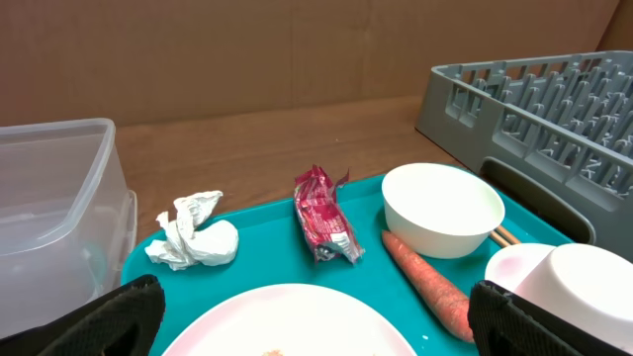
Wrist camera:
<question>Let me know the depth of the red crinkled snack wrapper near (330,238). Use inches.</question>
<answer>12.7</answer>
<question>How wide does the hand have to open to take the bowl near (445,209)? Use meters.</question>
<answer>0.114</answer>
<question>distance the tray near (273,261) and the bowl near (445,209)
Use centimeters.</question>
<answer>19.6</answer>
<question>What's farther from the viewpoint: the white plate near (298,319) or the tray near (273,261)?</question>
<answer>tray</answer>
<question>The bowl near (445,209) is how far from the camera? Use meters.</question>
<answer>0.356</answer>
